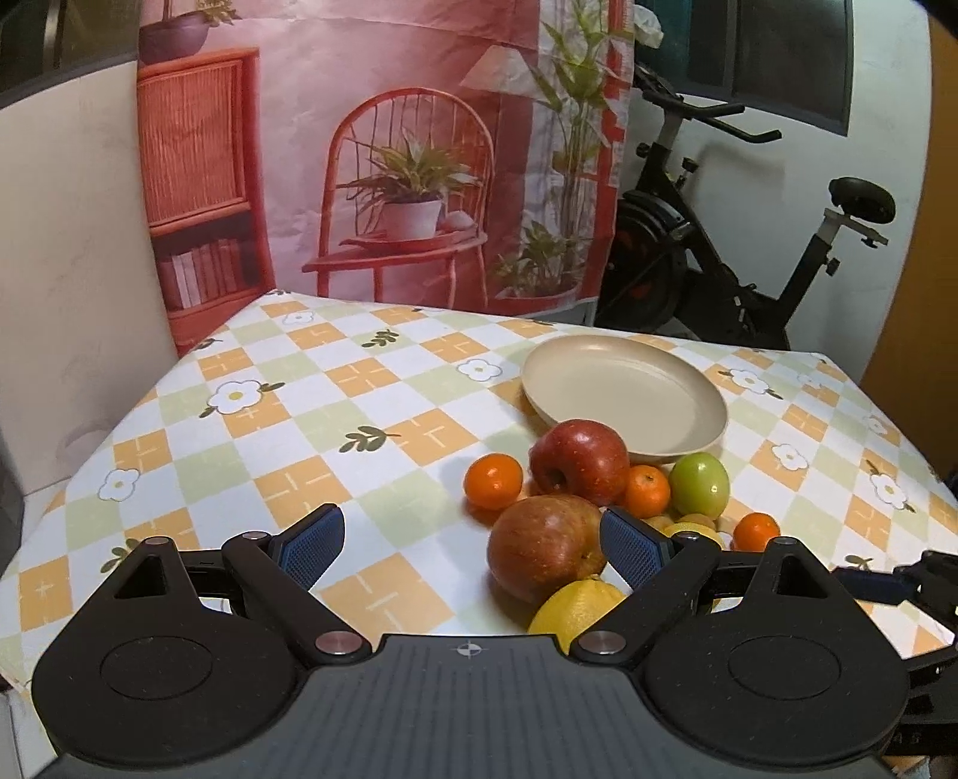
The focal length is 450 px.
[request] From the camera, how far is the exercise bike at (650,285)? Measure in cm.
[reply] Looks like 135.6 centimeters.
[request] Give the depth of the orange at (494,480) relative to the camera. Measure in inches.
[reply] 11.1 inches from the camera.
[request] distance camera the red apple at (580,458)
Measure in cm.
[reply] The camera is 26.8 centimeters from the red apple at (580,458).
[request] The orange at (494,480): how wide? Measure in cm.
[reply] Maybe 3.9 centimeters.
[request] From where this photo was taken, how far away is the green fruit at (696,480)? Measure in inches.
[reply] I'd estimate 10.8 inches.
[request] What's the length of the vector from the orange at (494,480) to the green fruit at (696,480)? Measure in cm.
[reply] I get 13.8 centimeters.
